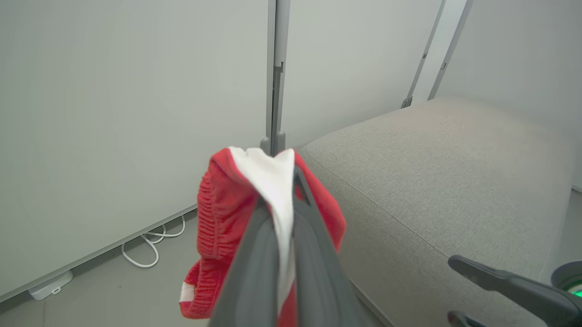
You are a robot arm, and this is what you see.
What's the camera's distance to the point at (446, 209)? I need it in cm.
Around 41.3 cm.
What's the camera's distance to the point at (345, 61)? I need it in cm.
Around 90.4 cm.
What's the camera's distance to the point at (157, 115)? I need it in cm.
Around 54.2 cm.
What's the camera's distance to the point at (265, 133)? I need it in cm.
Around 81.9 cm.
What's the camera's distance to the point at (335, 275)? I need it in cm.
Around 5.7 cm.
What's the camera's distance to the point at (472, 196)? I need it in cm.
Around 43.7 cm.
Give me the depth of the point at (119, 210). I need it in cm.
Around 58.6 cm.
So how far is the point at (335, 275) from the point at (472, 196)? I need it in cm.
Around 52.3 cm.
